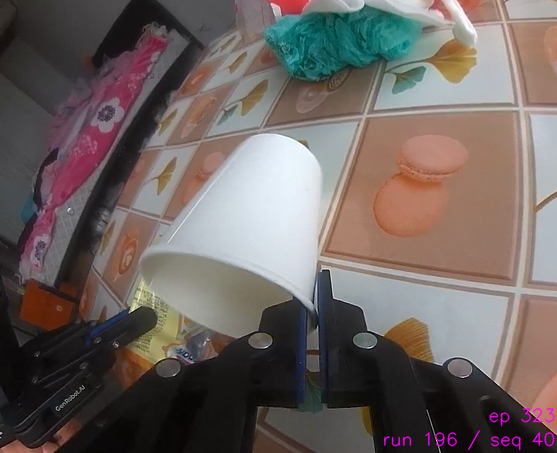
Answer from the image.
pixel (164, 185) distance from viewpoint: 329 mm
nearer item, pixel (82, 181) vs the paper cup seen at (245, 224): the paper cup seen at (245, 224)
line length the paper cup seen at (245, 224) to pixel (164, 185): 251 mm
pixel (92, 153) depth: 1557 mm
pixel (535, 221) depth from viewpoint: 91 mm
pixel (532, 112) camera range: 105 mm
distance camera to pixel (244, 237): 109 mm
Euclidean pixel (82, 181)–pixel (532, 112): 1964 mm
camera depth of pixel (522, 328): 79 mm
